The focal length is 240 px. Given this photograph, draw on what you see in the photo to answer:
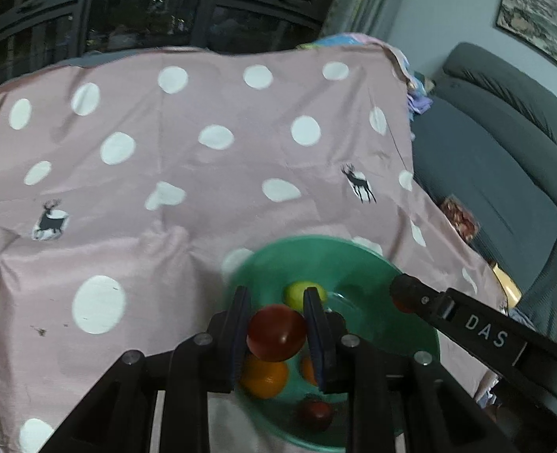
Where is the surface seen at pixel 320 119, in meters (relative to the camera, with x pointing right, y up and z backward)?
(0.096, 0.246, -0.517)

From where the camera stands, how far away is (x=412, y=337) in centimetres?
20.9

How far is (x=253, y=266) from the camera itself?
21.3 cm

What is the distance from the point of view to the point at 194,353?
0.229ft

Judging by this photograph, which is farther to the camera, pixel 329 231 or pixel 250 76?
pixel 250 76

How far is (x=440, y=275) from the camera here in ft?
1.300

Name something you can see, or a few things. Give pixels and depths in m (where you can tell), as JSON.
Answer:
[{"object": "dark red fruit", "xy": [314, 414], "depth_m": 0.164}, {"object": "green bowl", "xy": [362, 260], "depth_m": 0.259}, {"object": "grey sofa", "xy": [508, 165]}, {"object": "red tomato", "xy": [276, 333], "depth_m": 0.101}, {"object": "small patterned packet", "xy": [461, 220], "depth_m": 0.484}, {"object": "yellow-green fruit", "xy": [299, 293]}]

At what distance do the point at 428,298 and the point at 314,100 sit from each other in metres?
0.525

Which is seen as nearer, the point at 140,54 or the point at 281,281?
the point at 281,281

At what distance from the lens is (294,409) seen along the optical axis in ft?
0.577

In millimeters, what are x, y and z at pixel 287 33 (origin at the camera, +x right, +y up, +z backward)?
(55, 1195, -1147)

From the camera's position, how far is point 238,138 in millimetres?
474

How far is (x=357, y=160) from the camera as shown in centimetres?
53.5

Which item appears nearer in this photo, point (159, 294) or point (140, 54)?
point (159, 294)

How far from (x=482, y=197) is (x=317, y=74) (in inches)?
21.70

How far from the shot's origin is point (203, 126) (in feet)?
1.496

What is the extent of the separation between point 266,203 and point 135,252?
0.215 metres

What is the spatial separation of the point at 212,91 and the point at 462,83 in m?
0.914
